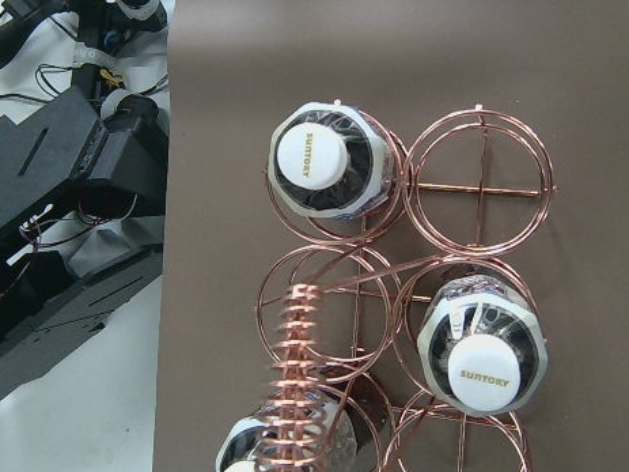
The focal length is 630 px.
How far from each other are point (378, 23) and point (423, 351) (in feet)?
0.940

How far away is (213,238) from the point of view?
21.08 inches

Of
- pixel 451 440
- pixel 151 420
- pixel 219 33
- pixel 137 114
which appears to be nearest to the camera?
pixel 451 440

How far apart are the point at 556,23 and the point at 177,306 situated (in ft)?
1.240

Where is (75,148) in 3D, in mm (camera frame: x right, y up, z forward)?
(-200, 73, 534)

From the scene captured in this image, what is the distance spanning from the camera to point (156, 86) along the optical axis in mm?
657

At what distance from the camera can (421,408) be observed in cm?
48.9

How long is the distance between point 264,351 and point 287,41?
0.838 feet

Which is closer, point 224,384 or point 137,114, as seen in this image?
point 224,384

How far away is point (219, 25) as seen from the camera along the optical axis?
1.726 feet

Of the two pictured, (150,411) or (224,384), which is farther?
(150,411)

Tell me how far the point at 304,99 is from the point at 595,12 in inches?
8.95

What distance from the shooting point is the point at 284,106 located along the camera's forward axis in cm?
51.4

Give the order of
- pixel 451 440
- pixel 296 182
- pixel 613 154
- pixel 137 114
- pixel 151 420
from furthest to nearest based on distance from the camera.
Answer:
pixel 151 420 → pixel 137 114 → pixel 451 440 → pixel 613 154 → pixel 296 182

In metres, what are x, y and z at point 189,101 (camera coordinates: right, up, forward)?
(-0.106, 0.114, 0.536)

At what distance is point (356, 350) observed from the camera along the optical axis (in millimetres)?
505

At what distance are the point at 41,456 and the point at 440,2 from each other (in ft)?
2.047

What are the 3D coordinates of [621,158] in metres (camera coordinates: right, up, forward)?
(0.222, 0.056, 0.449)

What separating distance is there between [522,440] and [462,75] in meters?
0.276

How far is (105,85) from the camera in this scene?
2.120 feet

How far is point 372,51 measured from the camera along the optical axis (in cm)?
49.3

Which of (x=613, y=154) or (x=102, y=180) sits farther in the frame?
(x=102, y=180)

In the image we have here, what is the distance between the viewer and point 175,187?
54.2 centimetres
